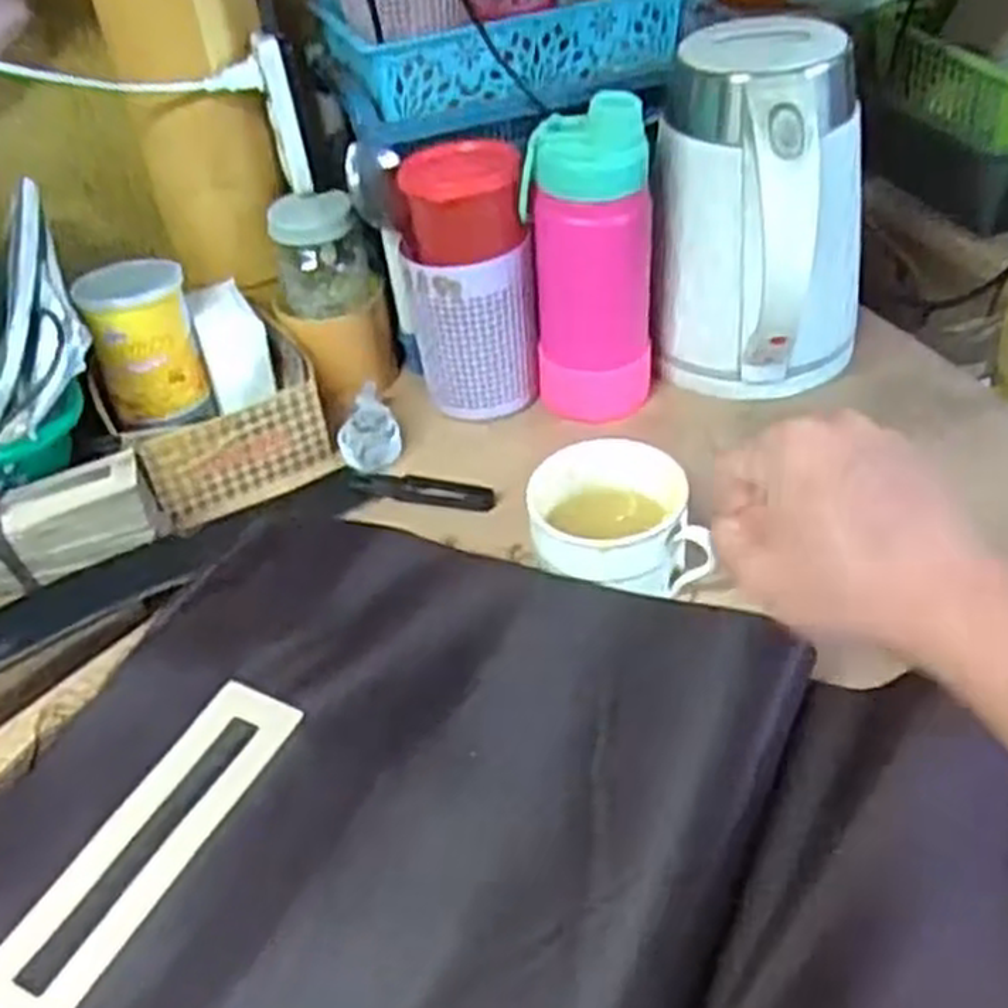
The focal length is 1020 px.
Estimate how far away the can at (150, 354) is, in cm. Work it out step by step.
Edge pixels: (120, 261), (160, 426)
True span ≈ 11.5 cm
Span in the image = √((160 − 120)² + (426 − 261)²) = 170 px
Depth = focal length × true span ÷ span in the image = 1020 × 11.5 ÷ 170 = 69.0 cm
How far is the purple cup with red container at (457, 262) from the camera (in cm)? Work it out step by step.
Edge pixels: (459, 140), (478, 420)
True span ≈ 18.9 cm
Span in the image = √((478 − 459)² + (420 − 140)²) = 281 px
Depth = focal length × true span ÷ span in the image = 1020 × 18.9 ÷ 281 = 68.6 cm
